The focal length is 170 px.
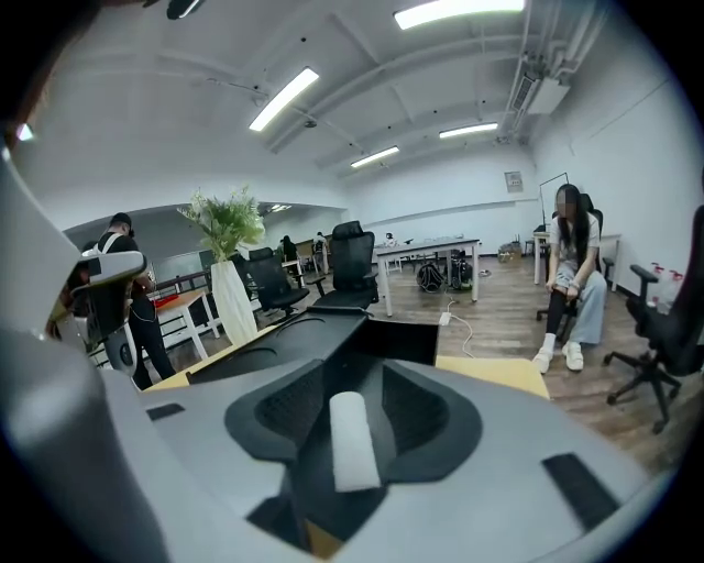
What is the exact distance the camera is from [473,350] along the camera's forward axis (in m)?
1.091

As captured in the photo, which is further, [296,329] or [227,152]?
[227,152]

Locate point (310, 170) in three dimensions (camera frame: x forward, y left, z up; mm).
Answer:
(4080, 1163, 3037)

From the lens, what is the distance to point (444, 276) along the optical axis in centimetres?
260.5

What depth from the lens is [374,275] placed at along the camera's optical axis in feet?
4.375

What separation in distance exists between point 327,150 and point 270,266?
357.4 cm

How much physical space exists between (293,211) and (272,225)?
38.26 inches

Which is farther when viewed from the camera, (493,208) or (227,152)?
(493,208)

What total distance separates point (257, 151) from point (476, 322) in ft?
15.855

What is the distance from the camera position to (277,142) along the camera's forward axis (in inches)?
108.08

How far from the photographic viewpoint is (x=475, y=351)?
107.2 centimetres

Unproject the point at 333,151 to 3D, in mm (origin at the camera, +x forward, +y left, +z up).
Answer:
(3708, 488, 3376)

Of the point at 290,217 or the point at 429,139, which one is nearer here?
the point at 429,139

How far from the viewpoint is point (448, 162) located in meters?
3.501

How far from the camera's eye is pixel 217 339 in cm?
197.6

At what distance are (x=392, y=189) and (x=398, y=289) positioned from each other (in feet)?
11.039

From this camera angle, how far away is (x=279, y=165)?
10.797 ft

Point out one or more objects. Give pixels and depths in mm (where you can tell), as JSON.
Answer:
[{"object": "roll", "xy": [353, 440]}, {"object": "box", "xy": [402, 341], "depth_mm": 242}, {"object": "seated person", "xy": [571, 275]}]
